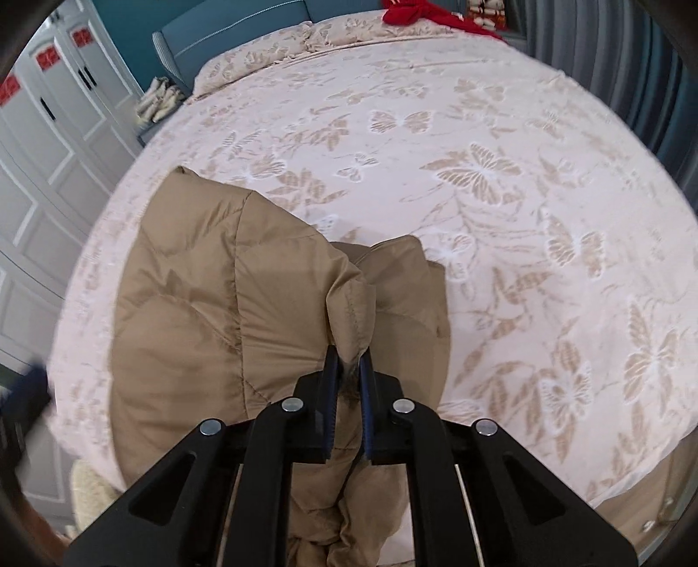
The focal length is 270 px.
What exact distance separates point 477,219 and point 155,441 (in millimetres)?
365

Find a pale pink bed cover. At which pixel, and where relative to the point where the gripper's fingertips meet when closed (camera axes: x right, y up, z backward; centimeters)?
(502, 183), offset (20.8, 17.2, -17.8)

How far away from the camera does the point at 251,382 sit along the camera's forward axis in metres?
0.117

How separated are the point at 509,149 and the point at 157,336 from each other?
0.491 m

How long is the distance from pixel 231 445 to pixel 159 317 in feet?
0.331

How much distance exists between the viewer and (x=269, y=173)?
1.400ft

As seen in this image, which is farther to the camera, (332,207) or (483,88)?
(483,88)

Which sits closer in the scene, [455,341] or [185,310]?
[185,310]

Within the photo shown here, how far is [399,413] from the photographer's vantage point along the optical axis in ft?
0.239

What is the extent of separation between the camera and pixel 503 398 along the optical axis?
0.190 meters

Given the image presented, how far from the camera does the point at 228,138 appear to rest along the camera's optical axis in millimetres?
571

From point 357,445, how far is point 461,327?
163mm

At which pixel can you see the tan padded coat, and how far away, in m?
[244, 305], 0.125 m

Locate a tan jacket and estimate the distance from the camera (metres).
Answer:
(210, 284), 0.127 metres

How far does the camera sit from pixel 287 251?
128mm

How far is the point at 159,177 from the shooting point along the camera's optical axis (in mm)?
599

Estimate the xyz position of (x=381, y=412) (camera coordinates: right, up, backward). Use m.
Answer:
(0.010, -0.040, -0.076)

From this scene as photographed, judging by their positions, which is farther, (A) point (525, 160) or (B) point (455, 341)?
(A) point (525, 160)

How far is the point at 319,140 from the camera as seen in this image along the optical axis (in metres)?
0.444

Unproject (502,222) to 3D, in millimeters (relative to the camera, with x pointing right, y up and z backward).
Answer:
(182, 72, -278)
